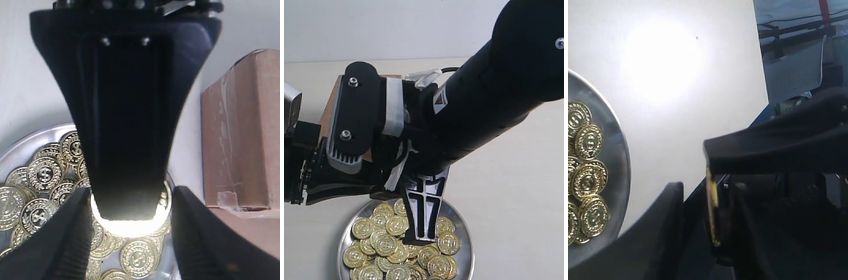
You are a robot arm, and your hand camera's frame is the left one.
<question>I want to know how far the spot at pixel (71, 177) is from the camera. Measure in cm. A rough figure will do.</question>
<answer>29 cm</answer>
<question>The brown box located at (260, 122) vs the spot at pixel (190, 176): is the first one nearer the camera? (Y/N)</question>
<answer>Y</answer>
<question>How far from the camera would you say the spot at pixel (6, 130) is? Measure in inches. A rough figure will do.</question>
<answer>11 in</answer>
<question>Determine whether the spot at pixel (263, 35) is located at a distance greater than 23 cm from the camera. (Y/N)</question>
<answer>Y</answer>
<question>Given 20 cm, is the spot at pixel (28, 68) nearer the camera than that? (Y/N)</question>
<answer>N</answer>
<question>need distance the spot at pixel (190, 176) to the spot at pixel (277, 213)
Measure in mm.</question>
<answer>100 mm</answer>
